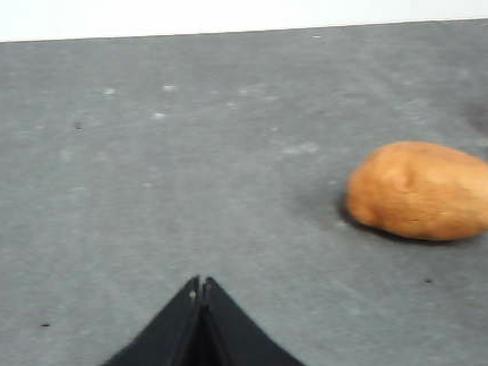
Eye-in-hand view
my fingertips and the brown oval potato: how far apart?
A. 21.5 centimetres
B. 11.0 centimetres
A
